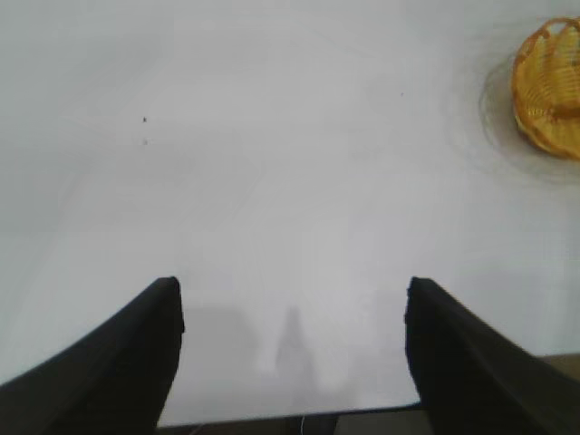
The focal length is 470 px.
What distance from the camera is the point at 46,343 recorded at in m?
0.29

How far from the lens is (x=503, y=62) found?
14.23 inches

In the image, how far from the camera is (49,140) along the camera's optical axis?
0.33 meters

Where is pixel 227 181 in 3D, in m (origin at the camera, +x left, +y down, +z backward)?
(0.048, -0.017, -0.327)

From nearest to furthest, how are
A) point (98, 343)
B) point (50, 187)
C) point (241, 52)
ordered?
point (98, 343), point (50, 187), point (241, 52)

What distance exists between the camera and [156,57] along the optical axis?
349 mm

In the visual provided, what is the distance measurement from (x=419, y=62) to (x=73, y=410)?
0.35 meters

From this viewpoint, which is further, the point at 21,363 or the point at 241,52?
the point at 241,52

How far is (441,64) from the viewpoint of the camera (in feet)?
1.18

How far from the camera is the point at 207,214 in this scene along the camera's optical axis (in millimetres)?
321

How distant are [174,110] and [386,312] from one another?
205 mm

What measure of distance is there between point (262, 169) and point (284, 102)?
5.4cm

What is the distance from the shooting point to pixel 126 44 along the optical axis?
0.35 m

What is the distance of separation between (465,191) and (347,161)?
0.09m

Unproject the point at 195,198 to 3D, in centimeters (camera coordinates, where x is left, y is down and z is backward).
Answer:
(6.9, -0.5, -32.3)

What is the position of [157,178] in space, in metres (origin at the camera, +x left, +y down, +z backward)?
(0.096, -0.018, -0.326)

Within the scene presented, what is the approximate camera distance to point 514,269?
0.32 metres

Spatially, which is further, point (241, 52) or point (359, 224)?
point (241, 52)

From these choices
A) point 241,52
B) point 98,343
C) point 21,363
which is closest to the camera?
point 98,343

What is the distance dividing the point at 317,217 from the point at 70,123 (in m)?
0.19

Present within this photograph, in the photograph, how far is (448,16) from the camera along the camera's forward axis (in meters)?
0.37

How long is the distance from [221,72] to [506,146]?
0.22 m
